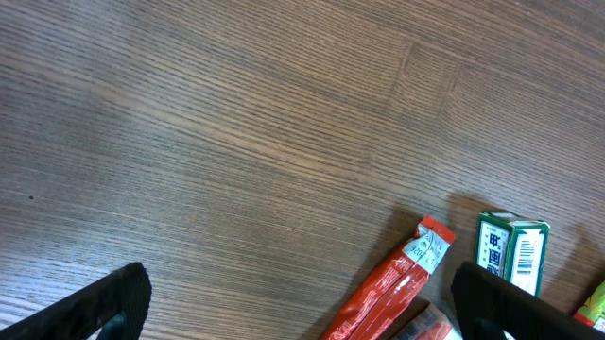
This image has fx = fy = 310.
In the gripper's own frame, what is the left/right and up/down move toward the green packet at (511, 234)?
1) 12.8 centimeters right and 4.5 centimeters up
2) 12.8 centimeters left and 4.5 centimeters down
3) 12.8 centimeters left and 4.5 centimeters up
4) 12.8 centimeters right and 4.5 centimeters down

4

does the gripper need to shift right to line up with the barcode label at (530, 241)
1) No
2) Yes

2

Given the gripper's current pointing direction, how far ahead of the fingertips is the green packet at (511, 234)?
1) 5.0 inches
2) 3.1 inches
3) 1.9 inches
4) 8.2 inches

2

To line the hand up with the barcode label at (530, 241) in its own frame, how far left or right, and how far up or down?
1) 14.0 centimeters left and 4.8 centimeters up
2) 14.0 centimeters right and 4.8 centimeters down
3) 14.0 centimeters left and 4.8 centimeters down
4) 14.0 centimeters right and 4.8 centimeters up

2

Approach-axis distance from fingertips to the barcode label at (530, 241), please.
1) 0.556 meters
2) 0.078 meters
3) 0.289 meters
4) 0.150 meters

2

